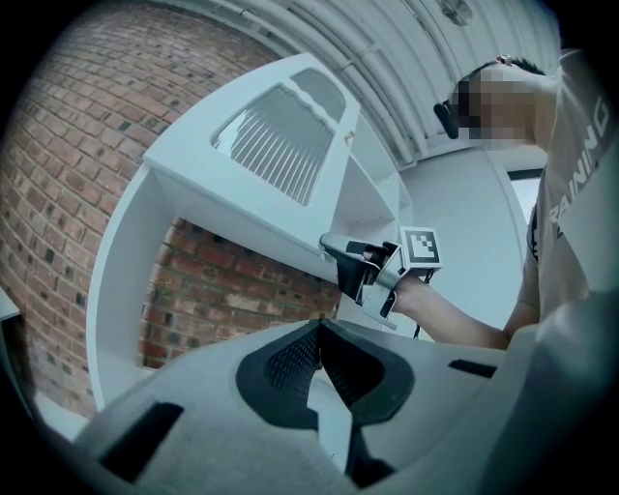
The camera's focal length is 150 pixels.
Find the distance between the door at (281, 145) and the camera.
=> The camera is 22.0 cm from the door at (281, 145).
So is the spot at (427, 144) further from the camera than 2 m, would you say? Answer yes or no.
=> no
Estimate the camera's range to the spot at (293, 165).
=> The depth is 23.3 cm.
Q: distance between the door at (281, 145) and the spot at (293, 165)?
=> Close to 4.2 cm.
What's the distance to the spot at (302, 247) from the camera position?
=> 24.2 cm, roughly.
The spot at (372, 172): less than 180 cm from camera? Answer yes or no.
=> yes
